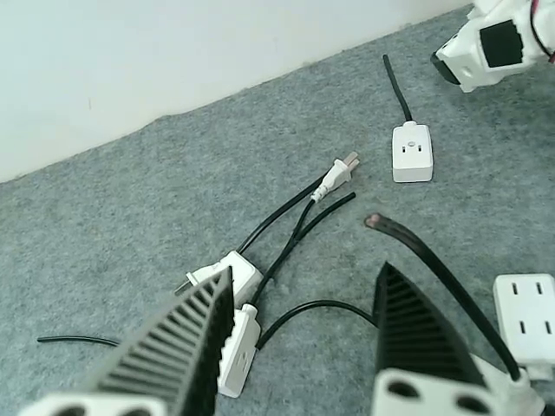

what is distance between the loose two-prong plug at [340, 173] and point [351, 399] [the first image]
Just about 16.7 cm.
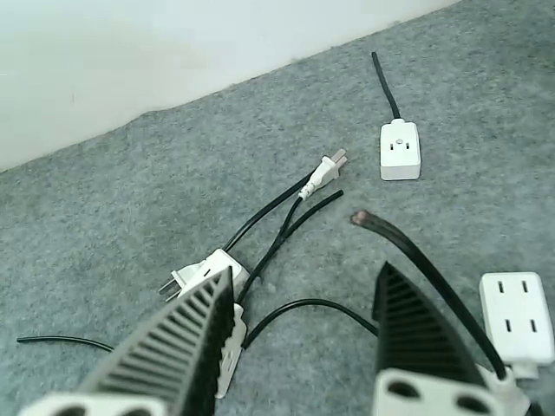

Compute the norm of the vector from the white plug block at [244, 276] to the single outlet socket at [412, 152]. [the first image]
Roughly 16.4 cm.
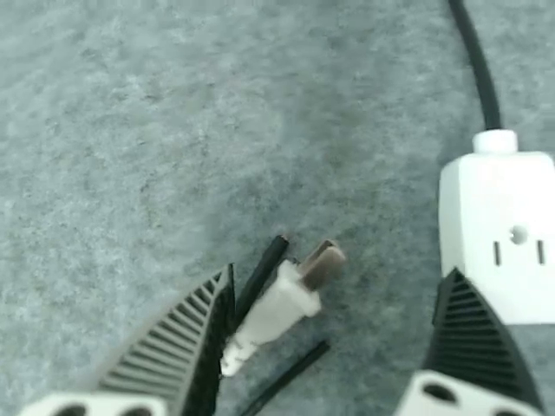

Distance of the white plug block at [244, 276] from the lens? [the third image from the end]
It's roughly 28.1 cm from the lens.
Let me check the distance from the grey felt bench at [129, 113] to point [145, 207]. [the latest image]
The distance is about 3.6 cm.
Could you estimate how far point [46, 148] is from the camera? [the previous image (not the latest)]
I'd say 47.0 cm.
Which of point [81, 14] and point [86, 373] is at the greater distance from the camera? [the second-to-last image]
I'd go with point [81, 14].
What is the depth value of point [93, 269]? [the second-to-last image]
The depth is 34.3 cm.
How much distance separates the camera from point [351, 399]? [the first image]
23.5 cm from the camera.
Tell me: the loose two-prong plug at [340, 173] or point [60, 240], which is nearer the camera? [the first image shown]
The loose two-prong plug at [340, 173] is closer.
